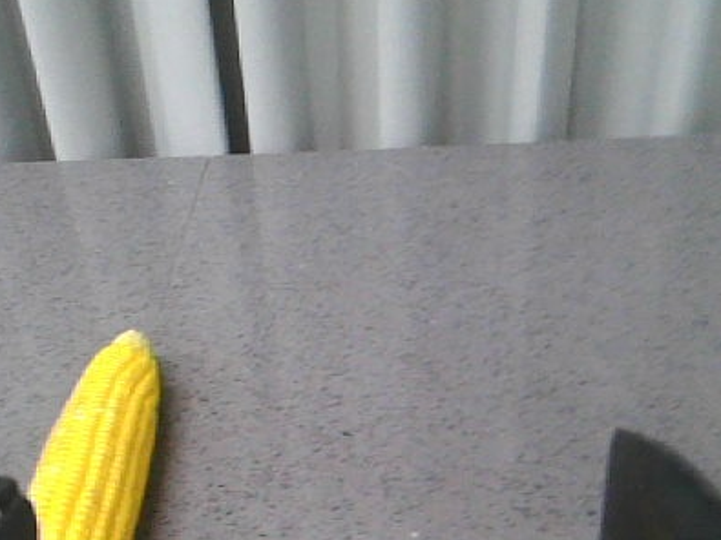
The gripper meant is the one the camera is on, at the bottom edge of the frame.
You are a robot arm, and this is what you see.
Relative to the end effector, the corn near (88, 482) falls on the left.
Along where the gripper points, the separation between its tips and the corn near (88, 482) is 240 millimetres.
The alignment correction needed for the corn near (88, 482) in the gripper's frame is 101 millimetres to the left and 146 millimetres down.
